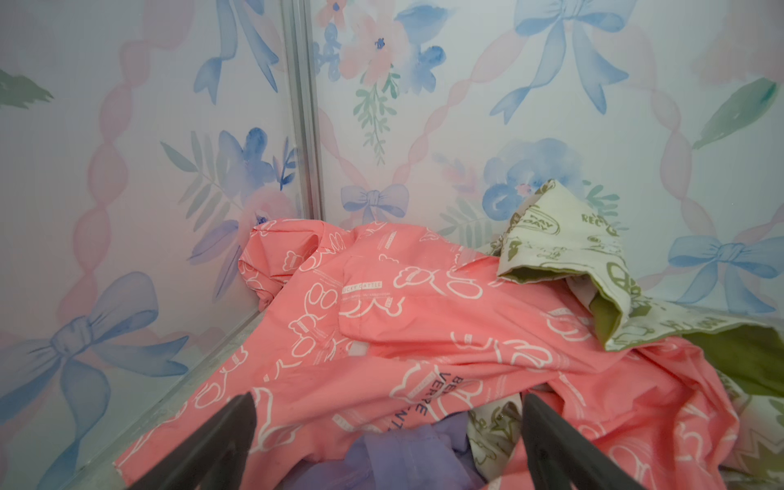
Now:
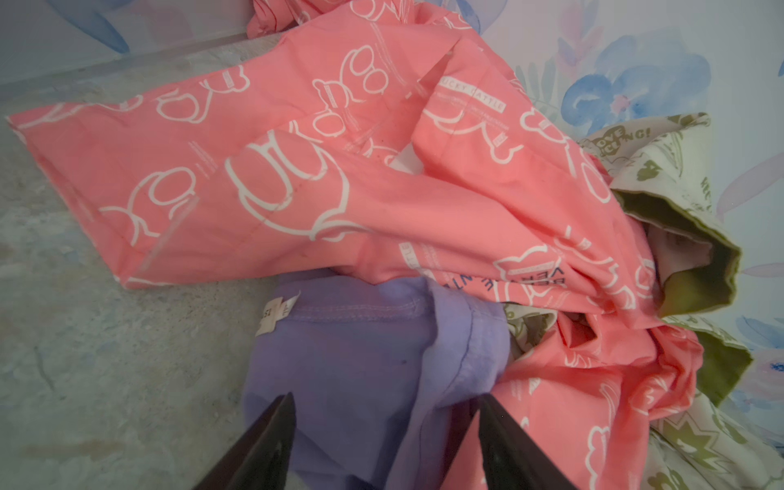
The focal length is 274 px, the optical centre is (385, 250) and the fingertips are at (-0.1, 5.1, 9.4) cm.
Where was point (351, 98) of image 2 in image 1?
[317, 318]
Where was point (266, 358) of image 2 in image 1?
out of view
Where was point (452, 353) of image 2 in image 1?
out of view
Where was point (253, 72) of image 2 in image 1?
[250, 344]
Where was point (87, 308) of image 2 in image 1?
out of view
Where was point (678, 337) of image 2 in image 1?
[669, 351]
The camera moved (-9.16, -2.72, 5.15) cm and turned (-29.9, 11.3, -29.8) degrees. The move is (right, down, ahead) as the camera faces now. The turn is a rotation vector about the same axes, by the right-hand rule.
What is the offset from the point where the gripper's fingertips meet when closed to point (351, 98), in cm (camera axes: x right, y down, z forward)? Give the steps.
In image 1: (317, 318)
Lens distortion: small
With the camera's turn undone = (317, 318) rotated by (29.9, -11.3, 29.8) degrees = (264, 112)
Shift in x = 264 - 351 = -87 px
Pixels from centre = 264 - 385 = -121 px
Depth = (focal length * move right - pixels from centre * move ahead) / shift = (274 * (-9.16) - (-121) * 5.15) / (-87) = (-2509.84 - (-623.15)) / (-87) = -1886.69 / (-87) = 21.7 cm
Right of the camera ≈ -2.7 cm
Down from the camera ≈ -11.3 cm
Offset = (right, down, depth) - fingertips = (-2.7, -11.3, 21.7) - (-0.1, 5.1, 9.4) = (-2.6, -16.4, 12.3) cm
Between the fingers? no
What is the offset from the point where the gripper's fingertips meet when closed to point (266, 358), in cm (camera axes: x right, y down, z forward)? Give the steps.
In image 1: out of view, so can't triangulate
Depth ≈ 12.3 cm
Right of the camera ≈ -5.3 cm
Down from the camera ≈ 4.5 cm
Offset = (right, down, depth) - fingertips = (-5.3, 4.5, 12.3) - (-0.1, 5.1, 9.4) = (-5.2, -0.6, 2.9) cm
Between the fingers? no
